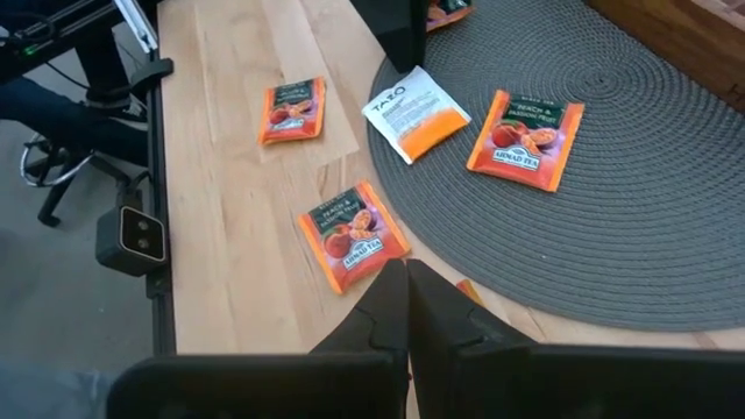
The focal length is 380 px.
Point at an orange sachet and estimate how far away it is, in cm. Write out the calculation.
Pixel: (529, 132)
Endpoints: (484, 125), (570, 148)
Size in the image = sqrt((570 - 484)^2 + (148 - 125)^2) = 89 px
Physical size: about 6.4 cm
Distance = focal length * physical size / size in the image = 380 * 6.4 / 89 = 27.3 cm
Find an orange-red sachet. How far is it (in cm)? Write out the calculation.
Pixel: (355, 238)
Endpoints: (317, 257), (388, 213)
Size in the image = sqrt((388 - 317)^2 + (257 - 213)^2) = 84 px
Physical size: about 6.5 cm
Distance = focal length * physical size / size in the image = 380 * 6.5 / 84 = 29.4 cm
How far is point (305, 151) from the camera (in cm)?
34.7
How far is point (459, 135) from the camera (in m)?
0.305
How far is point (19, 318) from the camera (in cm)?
149.3
